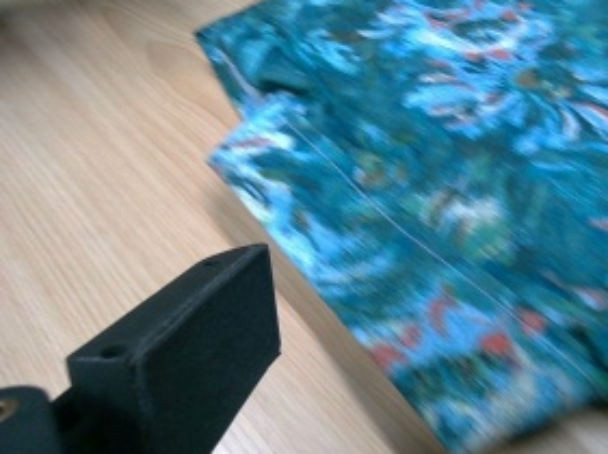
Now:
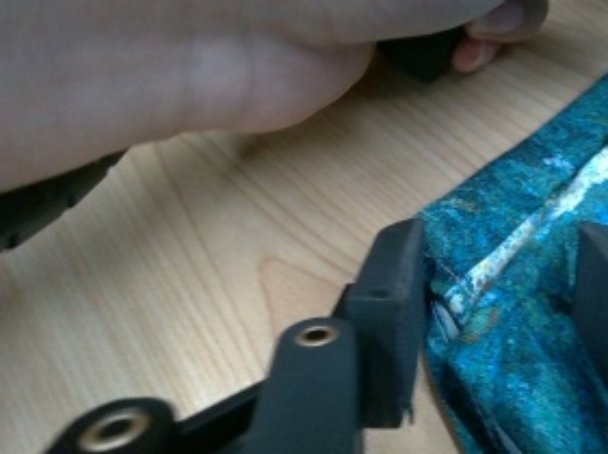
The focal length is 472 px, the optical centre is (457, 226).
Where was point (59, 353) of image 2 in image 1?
[58, 74]
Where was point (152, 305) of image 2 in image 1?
[98, 59]
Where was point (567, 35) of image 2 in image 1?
out of view
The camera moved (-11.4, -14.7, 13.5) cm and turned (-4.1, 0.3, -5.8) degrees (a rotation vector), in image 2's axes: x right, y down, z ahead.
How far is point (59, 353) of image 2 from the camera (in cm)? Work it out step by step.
Match in image 1: (58, 74)
Lens distortion: small
With the camera's turn undone = (58, 74) rotated by (4.1, -0.3, 5.8) degrees = (62, -7)
Shift in y = -7 − 353 = -360 px
Pixels from centre = -7 − 226 = -233 px
Depth = (focal length × move down − pixels from centre × move ahead) ÷ shift = (472 × (-14.7) − (-233) × 13.5) ÷ (-360) = (-6938.4 − (-3145.5)) ÷ (-360) = -3792.9 ÷ (-360) = 10.5 cm
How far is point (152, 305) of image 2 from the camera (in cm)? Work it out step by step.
Match in image 1: (98, 59)
Lens distortion: small
With the camera's turn undone = (98, 59) rotated by (4.1, -0.3, 5.8) degrees = (104, -18)
Shift in y = -18 − 305 = -323 px
Pixels from centre = -18 − 226 = -244 px
Depth = (focal length × move down − pixels from centre × move ahead) ÷ shift = (472 × (-14.7) − (-244) × 13.5) ÷ (-323) = (-6938.4 − (-3294)) ÷ (-323) = -3644.4 ÷ (-323) = 11.3 cm
